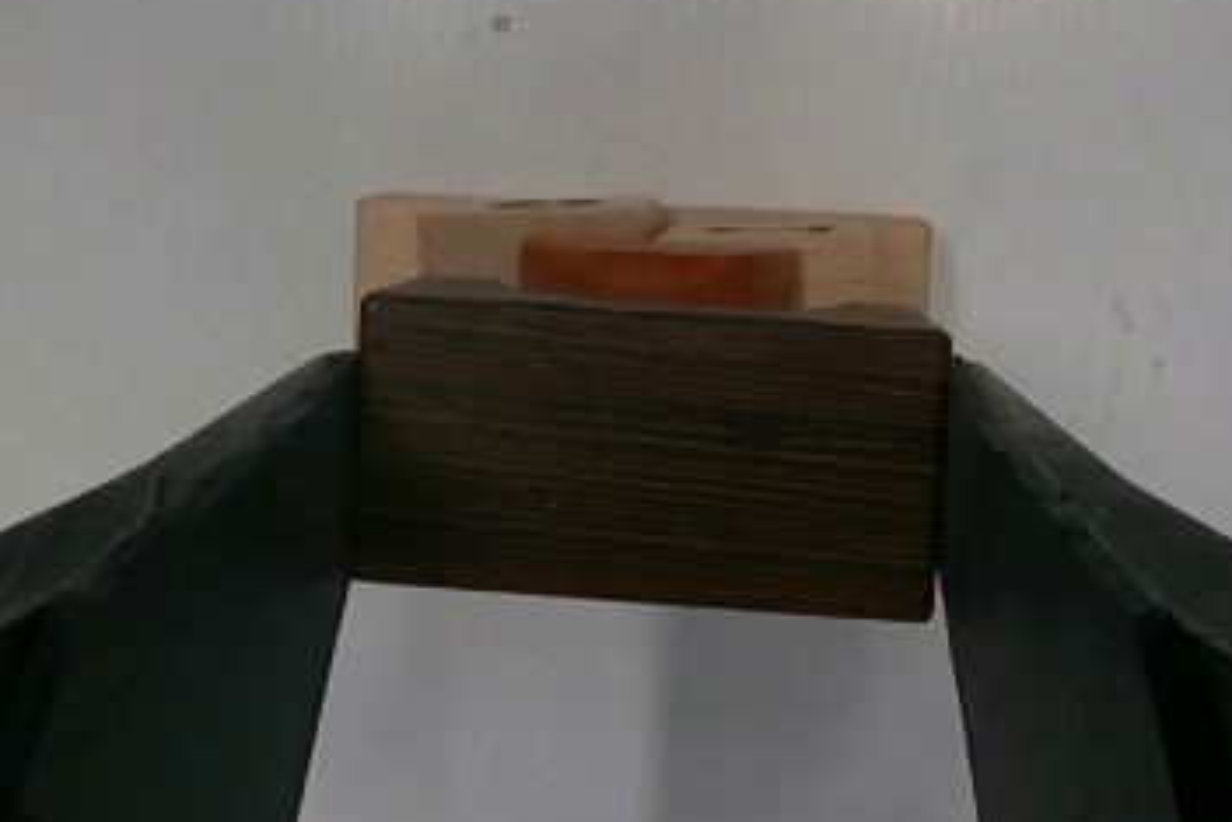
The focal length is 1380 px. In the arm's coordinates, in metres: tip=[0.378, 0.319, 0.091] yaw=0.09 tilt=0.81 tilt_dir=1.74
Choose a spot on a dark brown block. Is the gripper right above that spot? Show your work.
Dark brown block: pixel (652, 449)
Going straight down, the gripper lands at: (647, 390)
Gap right in the picture ≈ 0.002 m
Gap up in the picture ≈ -0.003 m
Picture right, in the arm's axes = (cos(yaw), sin(yaw)) = (cos(0.09), sin(0.09)) = (0.996, 0.090)
Picture up, in the arm's axes = (-sin(yaw), cos(yaw)) = (-0.090, 0.996)
Move = gap right * picture right + gap up * picture up = 0.002 * (0.996, 0.090) + (-0.003) * (-0.090, 0.996) = (0.002, -0.003) m
Target = tip + move = (0.378, 0.319) + (0.002, -0.003) = (0.380, 0.316) m
Length of the move = sqrt(0.002^2 + (-0.003)^2) = 0.004 m
Lined up (within 0.02 m)? 0.004 < 0.02, so yes
